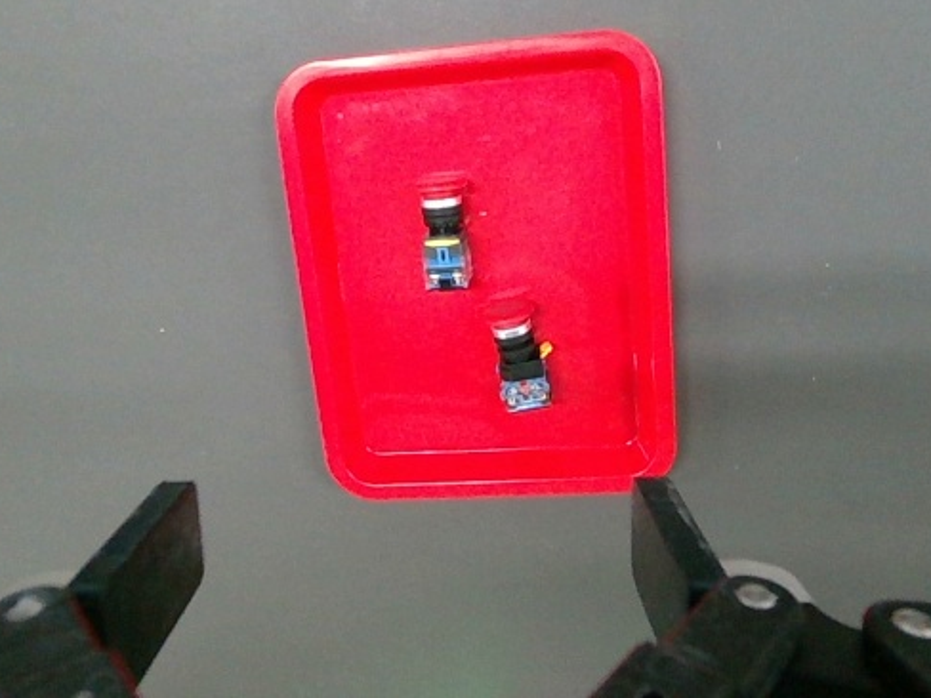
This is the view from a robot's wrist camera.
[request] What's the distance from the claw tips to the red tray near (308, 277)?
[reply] Approximately 0.400 metres.
